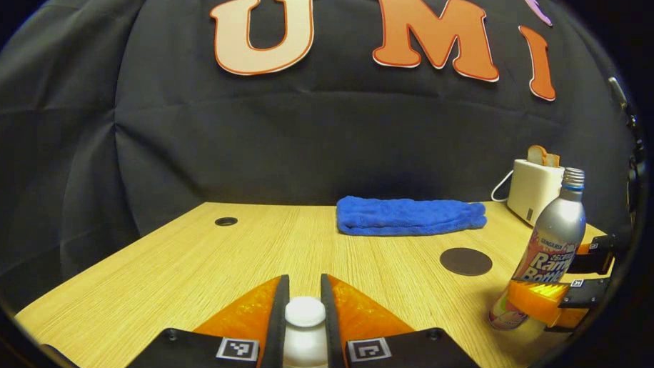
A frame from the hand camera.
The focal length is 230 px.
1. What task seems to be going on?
Grippers are holding a bottle and a white-topped object, perhaps to pour or transfer something between them.
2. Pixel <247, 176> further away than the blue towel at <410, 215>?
yes
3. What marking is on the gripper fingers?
They carry black-and-white square markers.
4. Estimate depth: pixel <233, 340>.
about 6.1cm
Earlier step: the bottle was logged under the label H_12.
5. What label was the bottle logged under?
The bottle was logged under the label H_12.
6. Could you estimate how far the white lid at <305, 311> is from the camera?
about 10.0cm
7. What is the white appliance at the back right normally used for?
It looks like a toaster, which is normally used for toasting bread.
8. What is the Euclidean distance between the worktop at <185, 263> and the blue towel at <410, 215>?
about 45.4cm
